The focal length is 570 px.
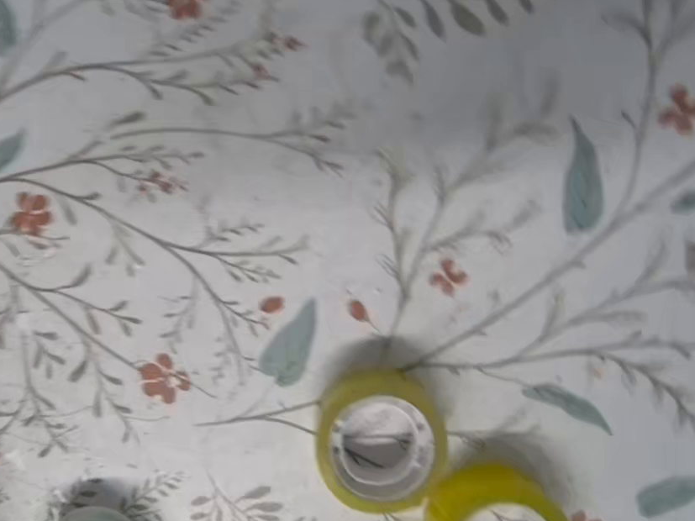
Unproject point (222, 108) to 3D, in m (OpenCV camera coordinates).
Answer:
(-0.046, -0.049, 0.200)

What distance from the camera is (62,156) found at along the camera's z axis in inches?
7.71

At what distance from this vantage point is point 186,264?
0.665 feet

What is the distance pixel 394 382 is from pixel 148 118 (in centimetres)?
12.4

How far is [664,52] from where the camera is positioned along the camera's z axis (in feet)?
0.692

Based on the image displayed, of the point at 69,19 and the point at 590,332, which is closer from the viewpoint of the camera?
the point at 69,19

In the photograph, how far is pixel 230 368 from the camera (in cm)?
20.8

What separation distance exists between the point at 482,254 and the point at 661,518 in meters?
0.115

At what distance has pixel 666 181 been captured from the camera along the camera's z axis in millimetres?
214

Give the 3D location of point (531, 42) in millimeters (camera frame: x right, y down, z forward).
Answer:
(58, -66, 207)

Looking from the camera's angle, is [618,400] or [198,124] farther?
[618,400]

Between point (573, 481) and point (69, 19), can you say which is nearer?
point (69, 19)

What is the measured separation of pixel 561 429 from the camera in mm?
220

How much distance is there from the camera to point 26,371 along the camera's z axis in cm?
20.0

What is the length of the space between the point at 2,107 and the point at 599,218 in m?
0.214

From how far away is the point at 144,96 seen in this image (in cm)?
19.7

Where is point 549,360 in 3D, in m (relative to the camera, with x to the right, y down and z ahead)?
(0.070, 0.034, 0.217)

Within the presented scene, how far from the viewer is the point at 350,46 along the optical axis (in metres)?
0.202

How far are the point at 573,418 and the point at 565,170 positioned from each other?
0.083 m

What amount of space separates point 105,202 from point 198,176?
0.118 feet

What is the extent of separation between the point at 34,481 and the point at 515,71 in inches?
9.00
